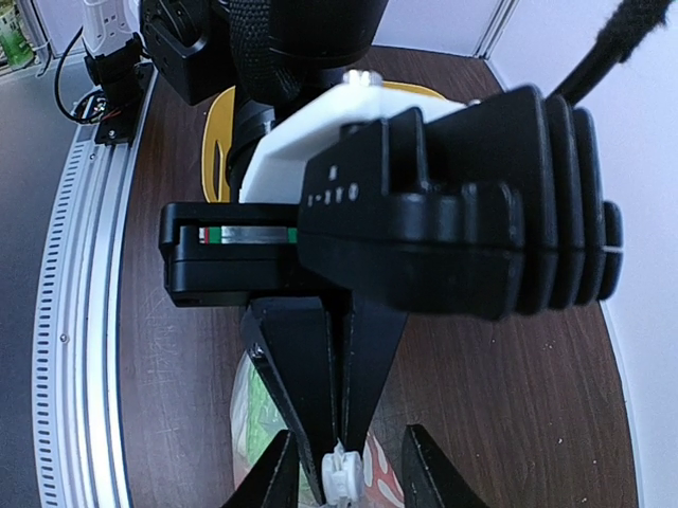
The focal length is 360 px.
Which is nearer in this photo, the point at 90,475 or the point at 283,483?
the point at 283,483

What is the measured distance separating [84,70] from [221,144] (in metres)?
0.466

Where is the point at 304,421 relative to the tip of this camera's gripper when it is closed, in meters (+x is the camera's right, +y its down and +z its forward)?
(-0.013, -0.006, 0.003)

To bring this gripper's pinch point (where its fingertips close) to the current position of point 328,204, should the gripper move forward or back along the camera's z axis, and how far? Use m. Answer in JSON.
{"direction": "back", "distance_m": 0.037}

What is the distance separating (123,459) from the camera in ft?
0.983

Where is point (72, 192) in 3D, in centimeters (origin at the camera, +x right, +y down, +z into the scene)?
(-39.9, -8.8, 41.8)

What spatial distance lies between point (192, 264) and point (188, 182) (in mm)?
417

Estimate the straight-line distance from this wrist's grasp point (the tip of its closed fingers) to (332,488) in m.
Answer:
0.018

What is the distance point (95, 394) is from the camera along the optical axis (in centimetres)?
32.2

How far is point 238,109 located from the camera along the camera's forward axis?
0.473 feet

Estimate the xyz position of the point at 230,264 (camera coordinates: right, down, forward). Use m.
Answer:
(-0.031, 0.003, 0.094)

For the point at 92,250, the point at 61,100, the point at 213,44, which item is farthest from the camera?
the point at 61,100

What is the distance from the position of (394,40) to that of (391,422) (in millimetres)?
720

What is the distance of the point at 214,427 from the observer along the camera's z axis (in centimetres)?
33.9

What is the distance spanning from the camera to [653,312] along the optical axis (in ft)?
1.331

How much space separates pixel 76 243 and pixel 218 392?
0.278 meters

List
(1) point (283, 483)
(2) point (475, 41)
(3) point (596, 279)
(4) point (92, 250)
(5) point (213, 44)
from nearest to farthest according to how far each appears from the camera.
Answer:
(3) point (596, 279), (1) point (283, 483), (5) point (213, 44), (4) point (92, 250), (2) point (475, 41)

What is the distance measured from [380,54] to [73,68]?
2.110ft

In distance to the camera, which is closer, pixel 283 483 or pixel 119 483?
pixel 283 483

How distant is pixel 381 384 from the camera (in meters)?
0.104

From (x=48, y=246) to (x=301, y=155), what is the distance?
0.498 metres

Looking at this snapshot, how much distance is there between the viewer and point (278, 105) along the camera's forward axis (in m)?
0.130

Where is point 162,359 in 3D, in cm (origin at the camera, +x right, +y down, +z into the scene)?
(-20.5, 12.1, 35.8)

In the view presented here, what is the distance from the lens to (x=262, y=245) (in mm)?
99

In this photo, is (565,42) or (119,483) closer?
(119,483)

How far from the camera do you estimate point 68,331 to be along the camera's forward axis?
343mm

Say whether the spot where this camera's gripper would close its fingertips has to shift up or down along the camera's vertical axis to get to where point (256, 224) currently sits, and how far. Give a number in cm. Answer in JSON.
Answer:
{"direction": "up", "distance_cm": 6.2}
